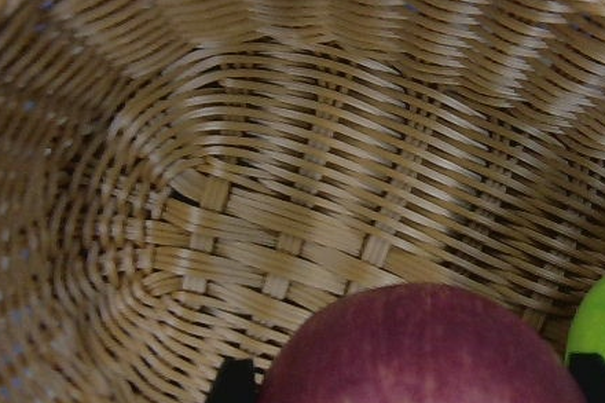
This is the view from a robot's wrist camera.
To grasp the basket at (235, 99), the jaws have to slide left.
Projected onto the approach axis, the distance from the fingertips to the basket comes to 7.2 cm.
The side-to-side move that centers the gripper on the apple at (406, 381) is 0.3 cm left.
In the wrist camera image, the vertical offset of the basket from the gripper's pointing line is 7.0 cm up.
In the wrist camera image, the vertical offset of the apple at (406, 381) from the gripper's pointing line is 1.9 cm up.
